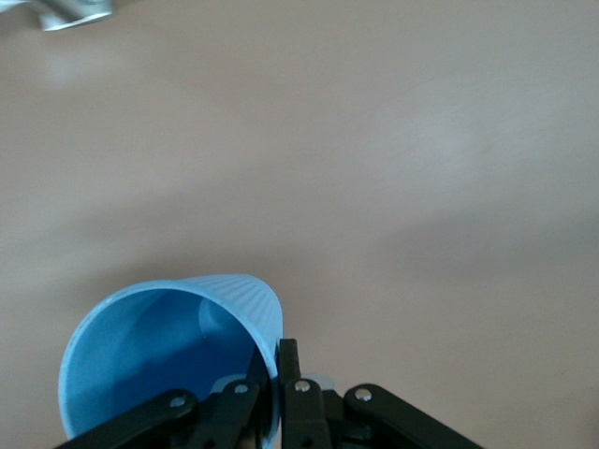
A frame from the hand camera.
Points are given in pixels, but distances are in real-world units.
The distance from the point at (406, 417) to the point at (432, 98) is 0.404 metres.
The estimated depth of the point at (468, 200) from the camera is 0.431 metres.
Ranking the point at (469, 168) and the point at (406, 417) by depth, the farther comes out as the point at (469, 168).
The camera sees the point at (415, 25) at a depth of 0.420 metres.
